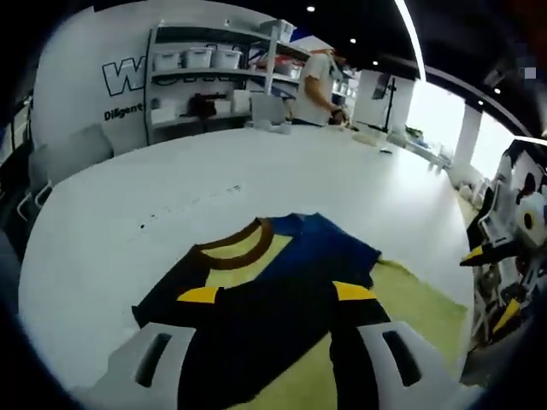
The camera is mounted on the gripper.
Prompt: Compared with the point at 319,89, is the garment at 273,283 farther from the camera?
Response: no

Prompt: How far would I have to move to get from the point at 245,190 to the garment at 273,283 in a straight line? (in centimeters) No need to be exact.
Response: 24 cm

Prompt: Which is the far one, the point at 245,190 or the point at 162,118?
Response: the point at 162,118

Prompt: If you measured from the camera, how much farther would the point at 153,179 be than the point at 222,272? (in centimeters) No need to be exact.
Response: 19 cm

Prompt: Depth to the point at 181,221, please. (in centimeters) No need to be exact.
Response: 29 cm

